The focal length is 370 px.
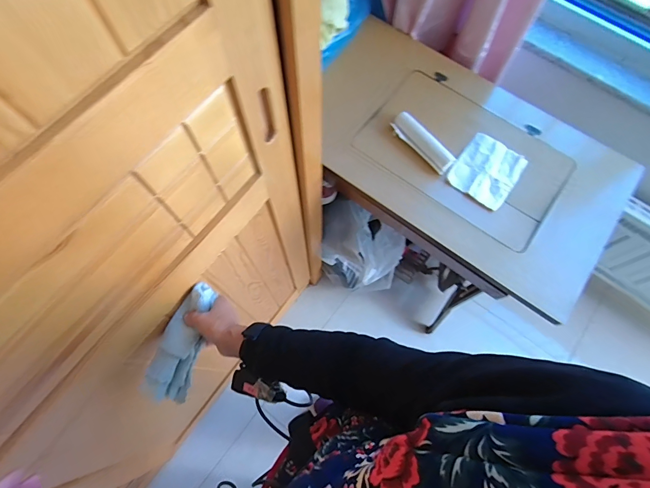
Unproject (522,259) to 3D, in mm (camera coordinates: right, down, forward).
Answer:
(387, 30, 720)

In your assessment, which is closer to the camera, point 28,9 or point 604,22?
point 28,9

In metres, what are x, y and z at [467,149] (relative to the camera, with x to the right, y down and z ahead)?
(0.316, -0.209, 0.817)

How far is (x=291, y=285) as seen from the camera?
1198mm

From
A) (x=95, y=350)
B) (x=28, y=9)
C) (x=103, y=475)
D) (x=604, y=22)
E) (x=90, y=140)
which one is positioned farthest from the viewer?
(x=604, y=22)

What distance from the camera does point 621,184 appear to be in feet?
2.625

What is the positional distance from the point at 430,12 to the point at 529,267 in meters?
0.617

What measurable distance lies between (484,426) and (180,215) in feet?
1.313

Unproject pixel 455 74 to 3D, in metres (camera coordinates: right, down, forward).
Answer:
(0.312, -0.405, 0.878)

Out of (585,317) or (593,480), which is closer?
(593,480)

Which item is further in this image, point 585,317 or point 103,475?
point 585,317

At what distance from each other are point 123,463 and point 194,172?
3.097 ft

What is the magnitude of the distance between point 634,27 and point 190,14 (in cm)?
124.9

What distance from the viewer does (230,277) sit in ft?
2.360

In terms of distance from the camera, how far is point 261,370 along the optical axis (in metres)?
0.487

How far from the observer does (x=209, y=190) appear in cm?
48.9

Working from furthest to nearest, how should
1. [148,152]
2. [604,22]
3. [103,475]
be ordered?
[604,22], [103,475], [148,152]

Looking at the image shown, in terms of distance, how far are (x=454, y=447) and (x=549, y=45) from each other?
1.172 meters

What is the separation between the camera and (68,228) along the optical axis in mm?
332

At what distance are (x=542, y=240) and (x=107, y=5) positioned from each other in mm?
802

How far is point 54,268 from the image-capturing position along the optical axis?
346mm

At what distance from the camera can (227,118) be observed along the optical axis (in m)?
0.433

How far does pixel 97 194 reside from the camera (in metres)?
0.340
